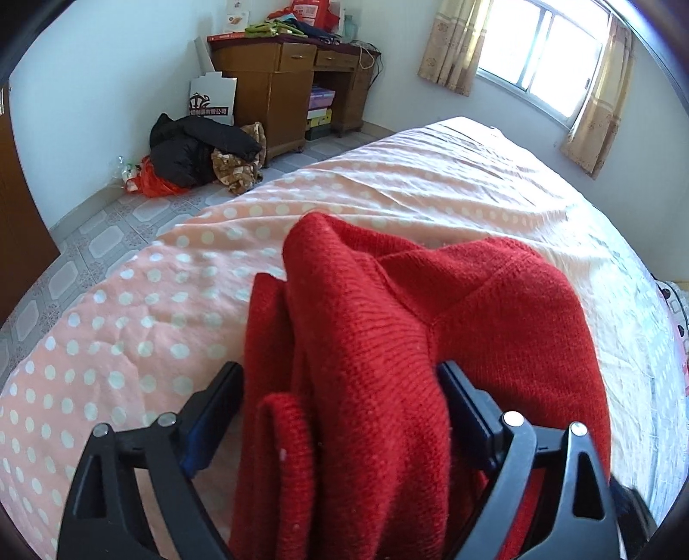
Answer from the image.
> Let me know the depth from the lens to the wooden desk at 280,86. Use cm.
About 102.0 centimetres.
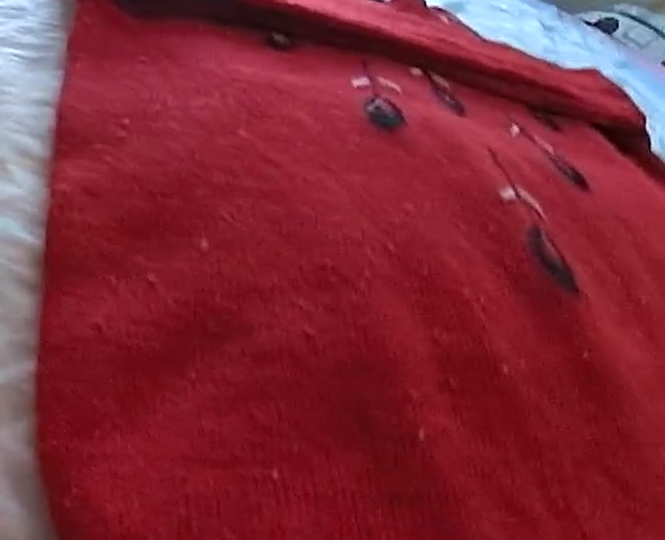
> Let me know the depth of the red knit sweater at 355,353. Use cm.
About 14.2 centimetres.
